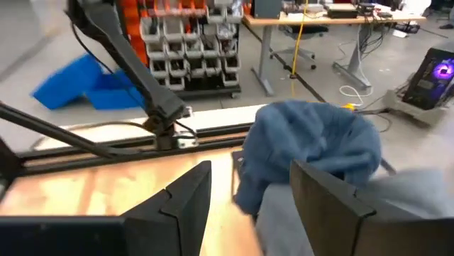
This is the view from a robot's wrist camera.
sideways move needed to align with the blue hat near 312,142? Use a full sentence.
Lining my fingers up with the blue hat near 312,142 takes a sideways move of 9.2 cm right.
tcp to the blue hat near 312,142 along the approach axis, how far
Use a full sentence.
The approach depth from the fingertips to the blue hat near 312,142 is about 15.9 cm.
